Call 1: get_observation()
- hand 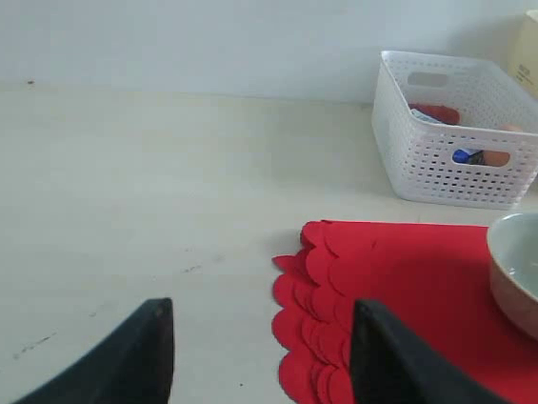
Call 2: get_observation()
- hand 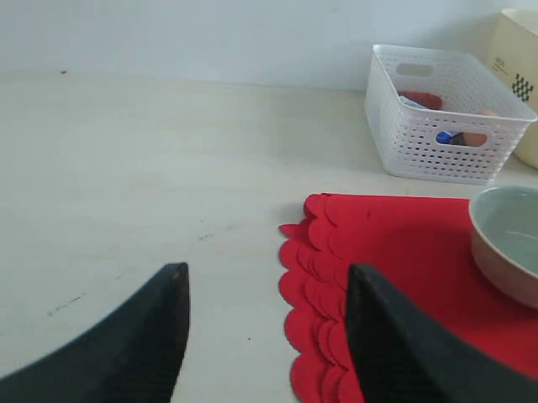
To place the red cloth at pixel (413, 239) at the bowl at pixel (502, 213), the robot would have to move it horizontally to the right in the image.
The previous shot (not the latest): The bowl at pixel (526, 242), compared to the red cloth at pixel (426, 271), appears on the right side in the image.
